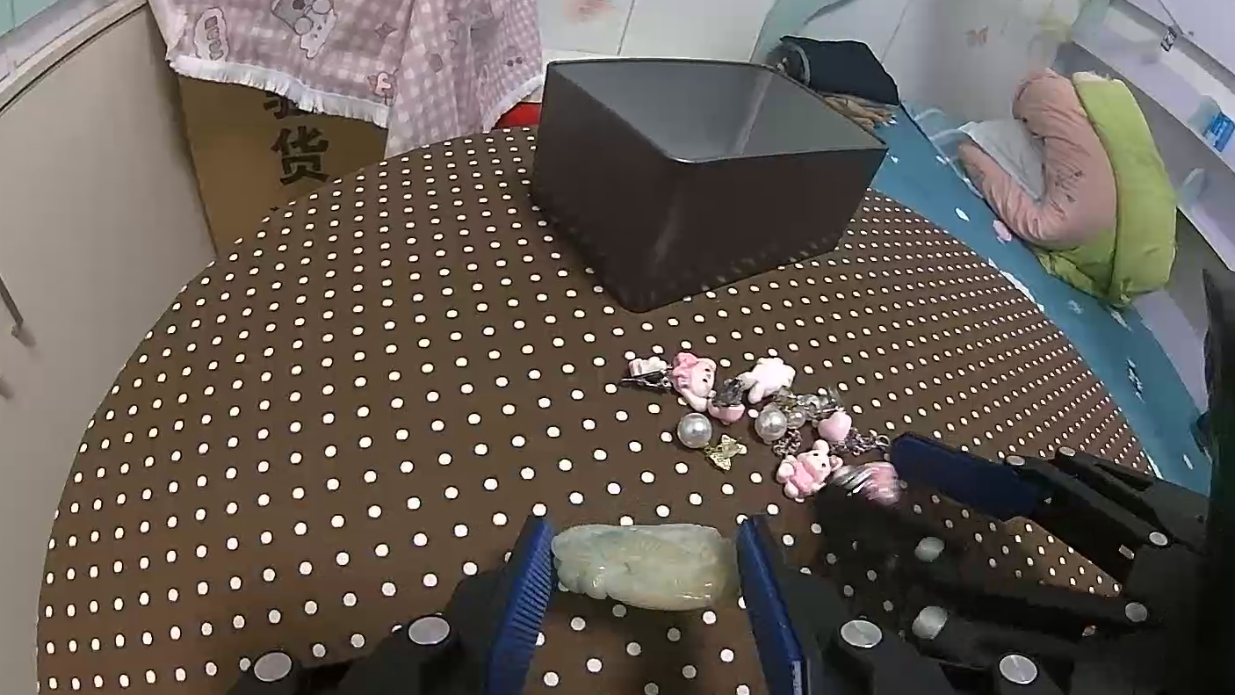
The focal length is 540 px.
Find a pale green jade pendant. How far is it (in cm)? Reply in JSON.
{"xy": [639, 579], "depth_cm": 11.5}
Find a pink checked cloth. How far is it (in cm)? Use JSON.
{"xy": [341, 8], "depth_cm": 46.1}
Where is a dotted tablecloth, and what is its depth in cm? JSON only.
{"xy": [341, 438], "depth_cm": 14.9}
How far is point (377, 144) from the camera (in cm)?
68.4
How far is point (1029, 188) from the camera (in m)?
1.130
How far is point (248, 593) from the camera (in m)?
0.112
